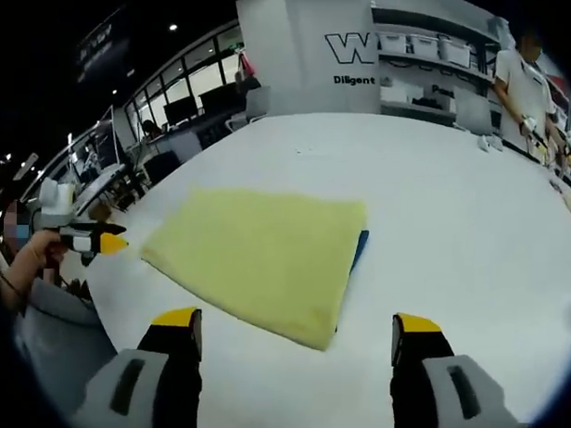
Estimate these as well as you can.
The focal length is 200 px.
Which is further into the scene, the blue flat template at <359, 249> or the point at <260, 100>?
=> the point at <260, 100>
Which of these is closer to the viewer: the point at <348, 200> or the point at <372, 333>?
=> the point at <372, 333>
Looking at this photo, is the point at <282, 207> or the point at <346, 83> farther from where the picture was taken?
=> the point at <346, 83>
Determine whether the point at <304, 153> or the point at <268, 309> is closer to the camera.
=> the point at <268, 309>
